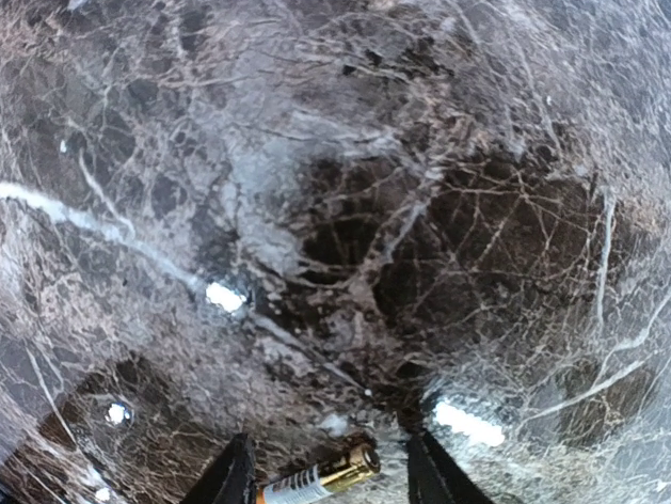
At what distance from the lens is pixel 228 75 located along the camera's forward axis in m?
0.071

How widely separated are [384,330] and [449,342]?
17 mm

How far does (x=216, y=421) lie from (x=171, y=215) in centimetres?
6.0

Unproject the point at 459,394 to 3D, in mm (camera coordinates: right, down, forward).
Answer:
(33, 38, 90)

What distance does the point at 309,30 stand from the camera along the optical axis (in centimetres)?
6.8

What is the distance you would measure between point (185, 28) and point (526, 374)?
0.403 feet

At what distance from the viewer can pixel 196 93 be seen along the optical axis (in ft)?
0.238

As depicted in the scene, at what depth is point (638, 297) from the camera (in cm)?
8.1

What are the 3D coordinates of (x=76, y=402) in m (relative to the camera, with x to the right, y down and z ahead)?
(-0.090, 0.052, 0.097)

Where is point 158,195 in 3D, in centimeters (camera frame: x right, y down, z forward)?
(-4.2, -1.3, 7.9)

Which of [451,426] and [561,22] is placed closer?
[561,22]

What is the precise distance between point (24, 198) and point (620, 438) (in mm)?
216

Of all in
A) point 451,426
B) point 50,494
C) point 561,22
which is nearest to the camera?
point 561,22

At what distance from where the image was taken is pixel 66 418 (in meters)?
0.100

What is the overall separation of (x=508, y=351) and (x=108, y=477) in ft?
0.498

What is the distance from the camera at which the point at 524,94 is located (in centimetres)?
7.0

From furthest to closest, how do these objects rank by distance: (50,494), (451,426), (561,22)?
(50,494) → (451,426) → (561,22)

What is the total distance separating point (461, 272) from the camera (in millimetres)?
81

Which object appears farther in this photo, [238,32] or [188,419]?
[188,419]

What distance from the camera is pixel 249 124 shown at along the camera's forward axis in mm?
74

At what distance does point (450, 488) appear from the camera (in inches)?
2.43

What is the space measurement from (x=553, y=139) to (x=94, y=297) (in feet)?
0.409
